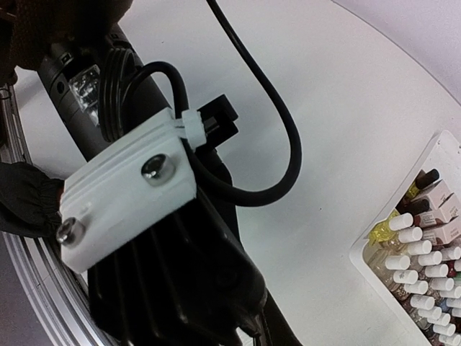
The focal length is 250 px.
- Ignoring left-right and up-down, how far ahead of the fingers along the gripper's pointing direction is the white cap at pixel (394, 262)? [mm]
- 88 millimeters
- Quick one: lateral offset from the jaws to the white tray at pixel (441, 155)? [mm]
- right: 361 millimeters
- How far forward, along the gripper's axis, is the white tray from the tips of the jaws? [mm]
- 219 millimeters
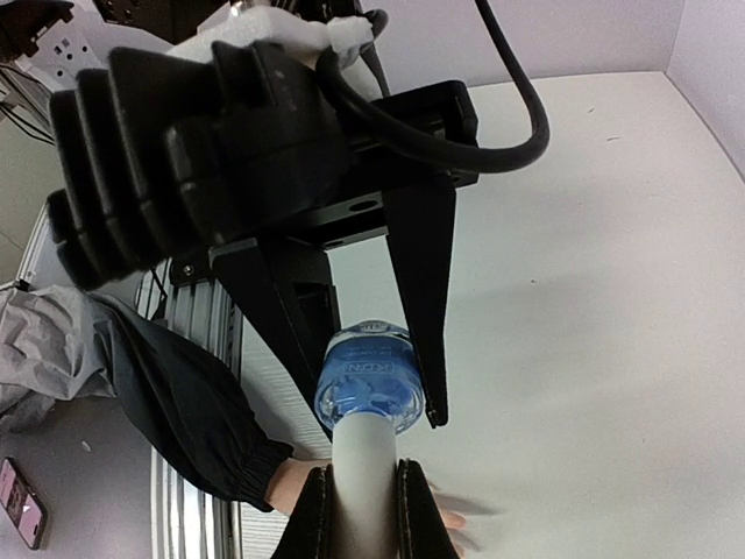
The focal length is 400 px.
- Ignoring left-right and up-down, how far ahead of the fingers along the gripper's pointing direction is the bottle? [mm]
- 28 millimeters
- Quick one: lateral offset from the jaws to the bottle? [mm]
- right: 3 millimeters
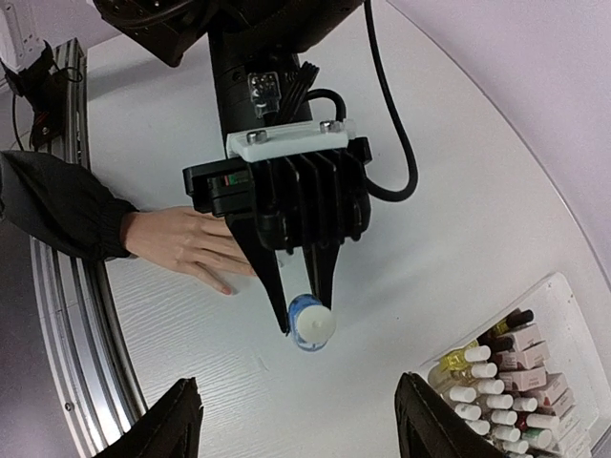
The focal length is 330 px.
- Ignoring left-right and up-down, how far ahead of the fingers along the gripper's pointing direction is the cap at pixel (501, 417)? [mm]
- 86 millimeters
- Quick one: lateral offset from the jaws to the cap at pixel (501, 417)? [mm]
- right: 220 millimeters
